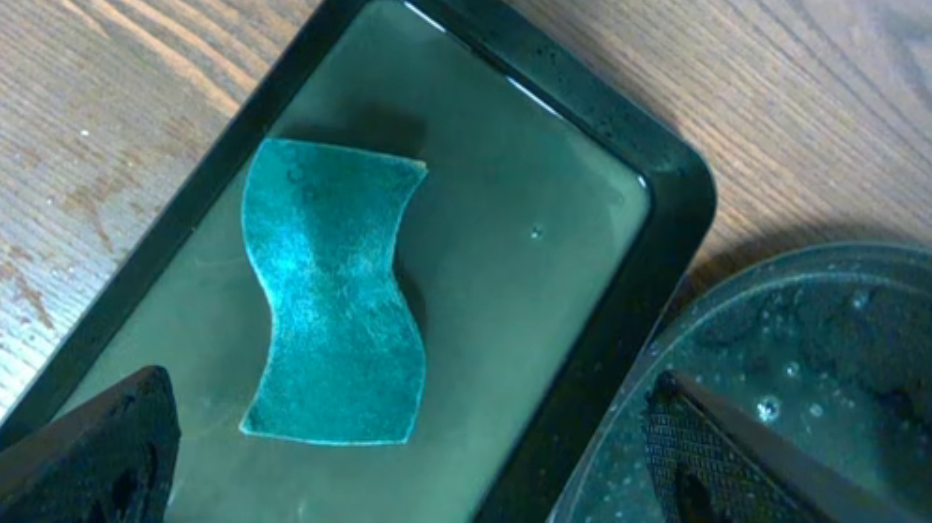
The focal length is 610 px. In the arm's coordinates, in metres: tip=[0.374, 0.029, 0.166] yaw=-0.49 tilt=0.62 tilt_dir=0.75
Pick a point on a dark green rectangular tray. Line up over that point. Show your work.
Dark green rectangular tray: pixel (559, 205)
Spot straight below the gripper: (323, 318)
Gap right in the picture ≈ 0.112 m
Gap up in the picture ≈ 0.049 m
Picture right, in the arm's axes = (cos(yaw), sin(yaw)) = (cos(-0.49), sin(-0.49)) = (0.882, -0.471)
Picture up, in the arm's axes = (-sin(yaw), cos(yaw)) = (0.471, 0.882)
Move = gap right · picture right + gap up · picture up = 0.112 · (0.882, -0.471) + 0.049 · (0.471, 0.882) = (0.122, -0.010) m
Target = tip + move = (0.374, 0.029) + (0.122, -0.010) = (0.496, 0.019) m
Distance to move = √(0.122² + (-0.010)²) = 0.122 m
Lined up before the move (within 0.02 m)? 0.122 ≥ 0.02, so no
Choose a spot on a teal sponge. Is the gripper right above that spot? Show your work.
Teal sponge: pixel (336, 295)
Spot straight below the gripper: (323, 318)
Gap right in the picture ≈ 0.004 m
Gap up in the picture ≈ 0.009 m
Picture right, in the arm's axes = (cos(yaw), sin(yaw)) = (cos(-0.49), sin(-0.49)) = (0.882, -0.471)
Picture up, in the arm's axes = (-sin(yaw), cos(yaw)) = (0.471, 0.882)
Move = gap right · picture right + gap up · picture up = 0.004 · (0.882, -0.471) + 0.009 · (0.471, 0.882) = (0.008, 0.006) m
Target = tip + move = (0.374, 0.029) + (0.008, 0.006) = (0.382, 0.035) m
Distance to move = √(0.008² + 0.006²) = 0.010 m
Lined up (within 0.02 m)? 0.010 < 0.02, so yes
